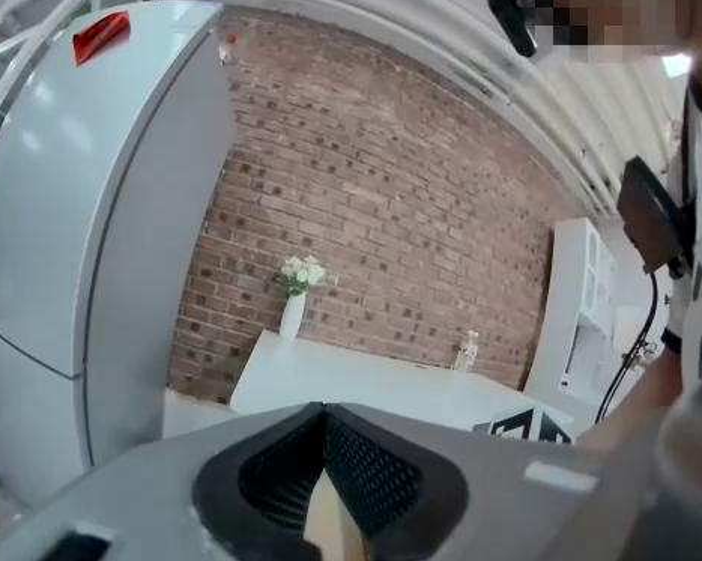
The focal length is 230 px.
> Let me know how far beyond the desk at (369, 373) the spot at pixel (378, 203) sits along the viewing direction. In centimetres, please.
31.6
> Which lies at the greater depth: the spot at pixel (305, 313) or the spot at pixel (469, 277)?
spot at pixel (469, 277)
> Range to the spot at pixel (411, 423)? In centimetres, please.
7.4
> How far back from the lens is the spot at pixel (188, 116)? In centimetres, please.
41.1
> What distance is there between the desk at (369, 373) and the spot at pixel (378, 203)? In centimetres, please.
74.8
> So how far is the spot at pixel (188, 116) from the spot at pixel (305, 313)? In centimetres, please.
79.9
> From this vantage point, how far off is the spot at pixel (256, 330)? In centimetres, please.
87.8
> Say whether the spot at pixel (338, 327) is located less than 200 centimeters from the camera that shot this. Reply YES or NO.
YES
